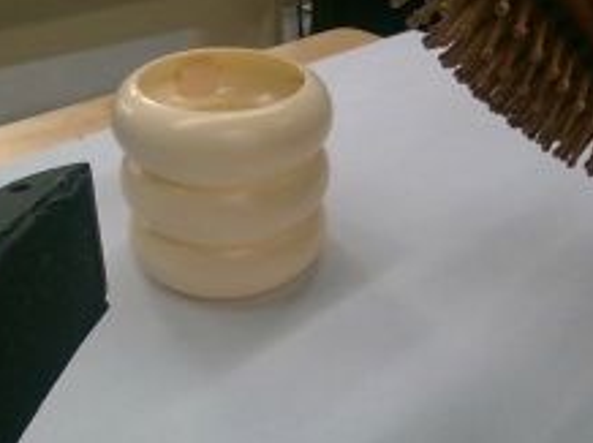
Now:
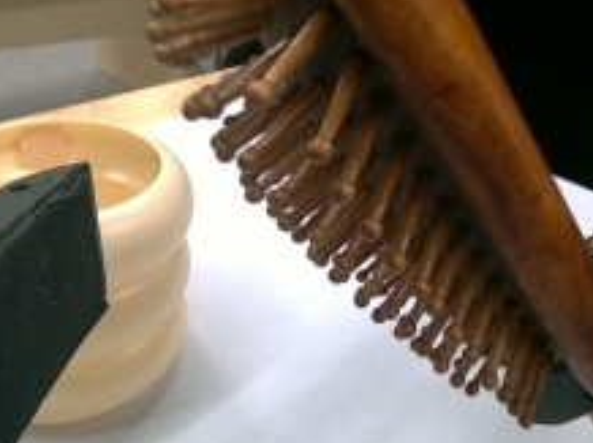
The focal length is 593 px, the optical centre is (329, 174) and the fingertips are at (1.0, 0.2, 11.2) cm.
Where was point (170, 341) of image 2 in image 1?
[315, 234]
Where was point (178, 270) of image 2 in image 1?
[319, 173]
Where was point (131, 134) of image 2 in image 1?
[276, 59]
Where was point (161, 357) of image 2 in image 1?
[309, 248]
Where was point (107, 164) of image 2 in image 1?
[250, 88]
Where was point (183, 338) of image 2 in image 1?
[324, 237]
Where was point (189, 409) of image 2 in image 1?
[334, 291]
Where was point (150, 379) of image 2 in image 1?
[300, 266]
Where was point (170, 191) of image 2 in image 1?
[311, 99]
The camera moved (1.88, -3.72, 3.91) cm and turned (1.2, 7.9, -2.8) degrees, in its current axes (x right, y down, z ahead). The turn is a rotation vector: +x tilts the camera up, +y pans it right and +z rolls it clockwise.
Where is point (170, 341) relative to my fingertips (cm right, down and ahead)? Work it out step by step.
Same point in image 1: (315, 234)
Lens distortion: small
Corrected for the turn = (315, 234) rotated by (-1.2, -7.9, 2.8) degrees = (229, 245)
Parallax in y = 245 - 341 = -96 px
Pixels from centre = 245 - 174 = 71 px
Depth = (focal length · move down - pixels from centre · move ahead) / parallax = (593 · (-3.72) - 71 · 3.91) / (-96) = (-2205.96 - 277.61) / (-96) = -2483.57 / (-96) = 25.9 cm
Right of the camera = (x - centre x) · depth / focal length = (170 - 329) · 25.9 / 593 = -6.9 cm
Down from the camera = (y - centre y) · depth / focal length = (341 - 174) · 25.9 / 593 = 7.3 cm
From the fingertips = (right, down, depth) - fingertips = (-6.9, 7.3, 25.9) - (1.0, 0.2, 11.2) = (-7.9, 7.1, 14.7) cm
Between the fingers? no
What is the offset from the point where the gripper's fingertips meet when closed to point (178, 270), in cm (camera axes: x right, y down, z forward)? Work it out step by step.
Same point in image 1: (319, 173)
Lens distortion: small
Corrected for the turn = (319, 173) rotated by (-1.2, -7.9, 2.8) degrees = (236, 183)
Parallax in y = 183 - 270 = -87 px
Pixels from centre = 183 - 174 = 9 px
Depth = (focal length · move down - pixels from centre · move ahead) / parallax = (593 · (-3.72) - 9 · 3.91) / (-87) = (-2205.96 - 35.19) / (-87) = -2241.15 / (-87) = 25.8 cm
Right of the camera = (x - centre x) · depth / focal length = (178 - 329) · 25.8 / 593 = -6.6 cm
Down from the camera = (y - centre y) · depth / focal length = (270 - 174) · 25.8 / 593 = 4.2 cm
From the fingertips = (right, down, depth) - fingertips = (-6.6, 4.2, 25.8) - (1.0, 0.2, 11.2) = (-7.6, 4.0, 14.6) cm
Between the fingers? no
